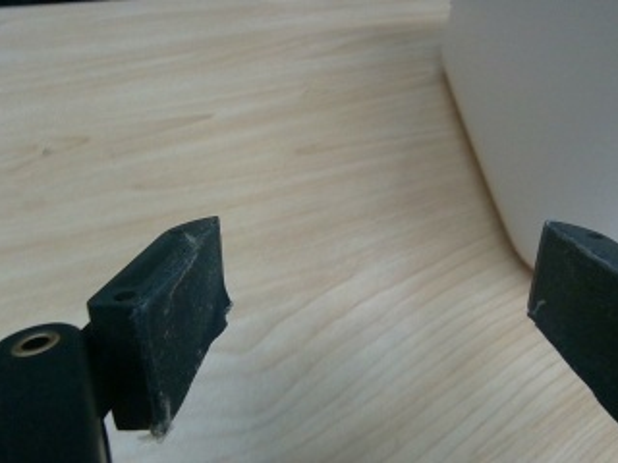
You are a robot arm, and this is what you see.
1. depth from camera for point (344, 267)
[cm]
19.7 centimeters.
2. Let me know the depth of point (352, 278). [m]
0.193 meters.
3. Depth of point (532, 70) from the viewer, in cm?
19.1 centimeters.
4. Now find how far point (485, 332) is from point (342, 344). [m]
0.063 meters.
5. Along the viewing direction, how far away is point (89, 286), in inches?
7.3 inches.
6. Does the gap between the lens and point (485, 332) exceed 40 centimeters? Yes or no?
No.
